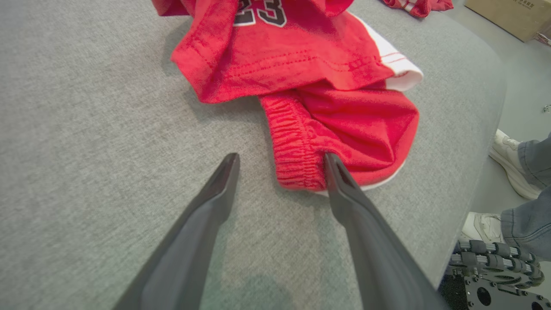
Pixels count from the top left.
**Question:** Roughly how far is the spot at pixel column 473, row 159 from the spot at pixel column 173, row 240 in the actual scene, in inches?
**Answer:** 9.4

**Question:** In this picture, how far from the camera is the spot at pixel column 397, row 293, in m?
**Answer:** 0.052

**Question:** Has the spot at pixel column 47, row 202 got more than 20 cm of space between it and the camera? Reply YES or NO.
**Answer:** NO.

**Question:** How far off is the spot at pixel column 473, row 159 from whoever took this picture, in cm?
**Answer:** 18.0

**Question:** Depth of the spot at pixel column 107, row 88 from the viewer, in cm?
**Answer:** 12.0

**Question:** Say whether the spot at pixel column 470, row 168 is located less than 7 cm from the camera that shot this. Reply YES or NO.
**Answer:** NO.

